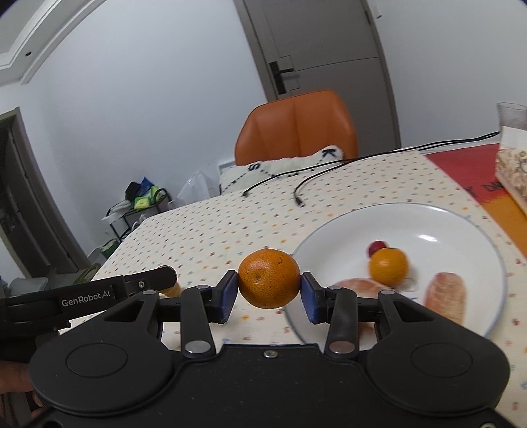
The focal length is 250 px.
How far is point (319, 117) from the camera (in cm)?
78.9
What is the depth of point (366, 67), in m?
1.347
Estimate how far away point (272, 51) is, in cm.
134.8
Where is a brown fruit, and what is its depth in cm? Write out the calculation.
Location: (269, 274)
Endpoints: (238, 278), (300, 278)
Span in pixels = 300 − 238 = 62 px
Physical span ≈ 3.3 cm
Distance from the camera = focal length × physical span / span in pixels = 250 × 3.3 / 62 = 13.3 cm
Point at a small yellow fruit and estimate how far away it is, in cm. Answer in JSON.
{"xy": [388, 266], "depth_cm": 19.4}
